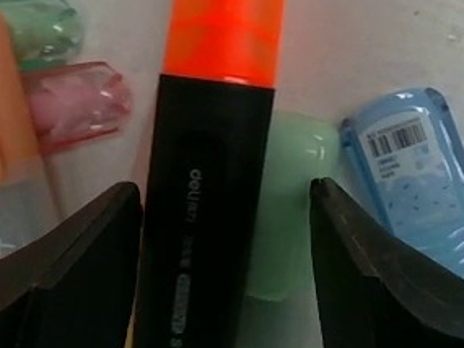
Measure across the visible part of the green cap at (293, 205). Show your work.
True size: about 4.6 cm
Endpoints: (280, 300), (307, 117)
Size in pixels = sqrt((307 - 280)^2 + (300 - 117)^2) = 185 px
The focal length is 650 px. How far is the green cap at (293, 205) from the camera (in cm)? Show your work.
Distance = focal length * true size / size in pixels = 650 * 4.6 / 185 = 16.2 cm
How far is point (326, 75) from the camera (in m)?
0.170
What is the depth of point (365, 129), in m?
0.155
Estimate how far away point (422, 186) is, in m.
0.152
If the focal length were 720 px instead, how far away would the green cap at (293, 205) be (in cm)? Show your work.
Distance = focal length * true size / size in pixels = 720 * 4.6 / 185 = 17.9 cm
